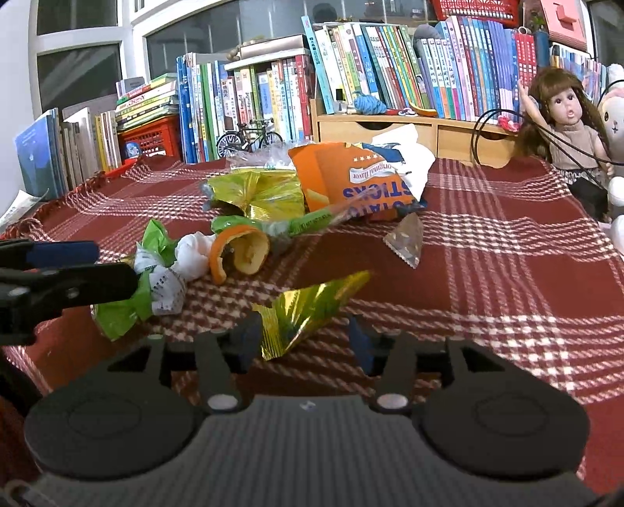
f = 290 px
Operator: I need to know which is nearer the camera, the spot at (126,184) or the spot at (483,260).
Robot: The spot at (483,260).
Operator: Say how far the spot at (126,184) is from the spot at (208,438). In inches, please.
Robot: 26.2 in.
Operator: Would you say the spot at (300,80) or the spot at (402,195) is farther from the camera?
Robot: The spot at (300,80).
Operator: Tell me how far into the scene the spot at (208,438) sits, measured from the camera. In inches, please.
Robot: 1.7 in.
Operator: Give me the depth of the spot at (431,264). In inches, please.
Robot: 8.9 in.
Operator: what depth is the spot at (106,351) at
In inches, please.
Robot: 6.5 in.
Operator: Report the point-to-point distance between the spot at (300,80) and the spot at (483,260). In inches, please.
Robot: 20.3 in.
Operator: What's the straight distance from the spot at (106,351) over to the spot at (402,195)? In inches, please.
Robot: 10.8 in.
